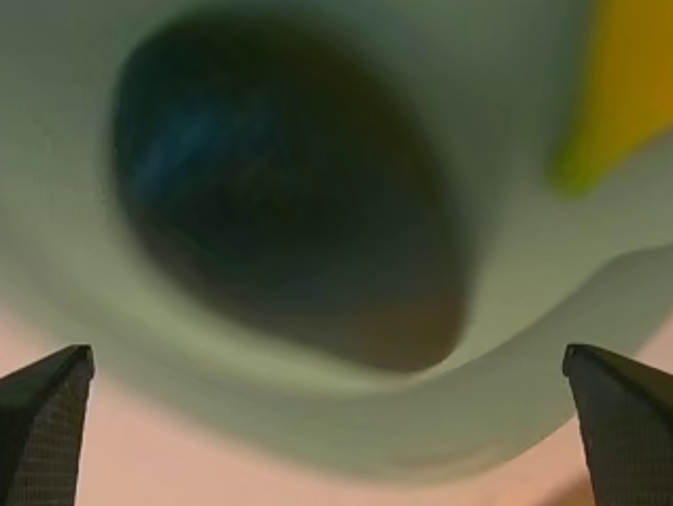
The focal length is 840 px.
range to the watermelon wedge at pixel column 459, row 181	not in the image
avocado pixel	column 283, row 186
